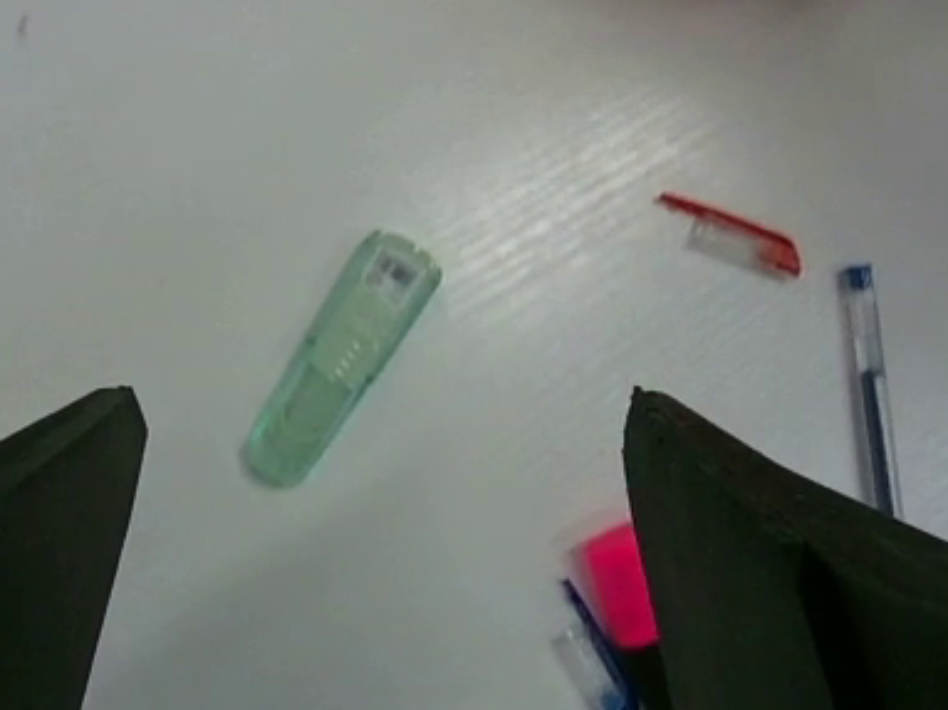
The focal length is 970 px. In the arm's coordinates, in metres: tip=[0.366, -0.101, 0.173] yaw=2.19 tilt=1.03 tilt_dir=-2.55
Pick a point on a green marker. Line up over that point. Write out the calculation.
Green marker: at (335, 359)
Going straight down, the gripper lands at: (376, 427)
Error right in the picture ~ -0.013 m
Error up in the picture ~ 0.020 m
Picture right, in the arm's axes = (cos(yaw), sin(yaw)) = (cos(2.19), sin(2.19)) = (-0.580, 0.814)
Picture up, in the arm's axes = (-sin(yaw), cos(yaw)) = (-0.814, -0.580)
Move = error right * picture right + error up * picture up = -0.013 * (-0.580, 0.814) + 0.020 * (-0.814, -0.580) = (-0.009, -0.022) m
Target = tip + move = (0.366, -0.101) + (-0.009, -0.022) = (0.357, -0.123) m
Distance to move = sqrt((-0.009)**2 + (-0.022)**2) = 0.024 m
Lined up to begin with (within 0.02 m)? 0.024 >= 0.02, so no
